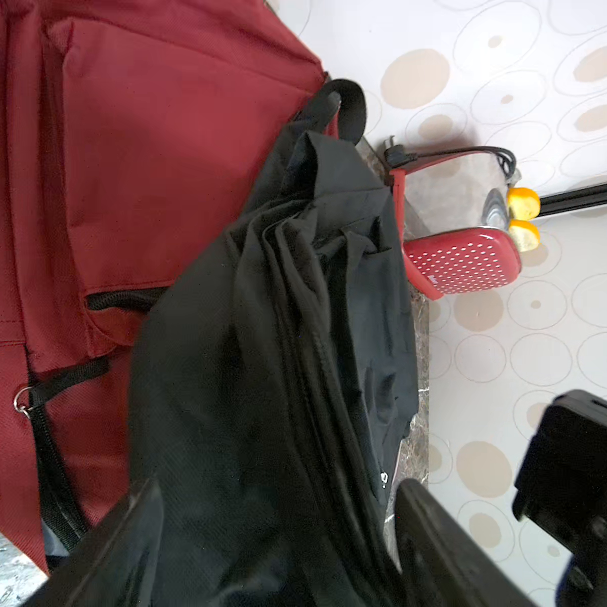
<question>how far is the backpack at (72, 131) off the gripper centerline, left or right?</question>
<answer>11.6 cm to the left</answer>
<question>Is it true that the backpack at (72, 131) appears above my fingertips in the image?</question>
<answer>yes</answer>
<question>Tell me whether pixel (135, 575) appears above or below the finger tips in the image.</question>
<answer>below</answer>
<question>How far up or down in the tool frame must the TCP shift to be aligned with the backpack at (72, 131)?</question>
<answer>8.2 cm up</answer>
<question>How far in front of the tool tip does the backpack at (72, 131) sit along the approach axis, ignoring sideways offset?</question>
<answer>approximately 15.1 cm</answer>
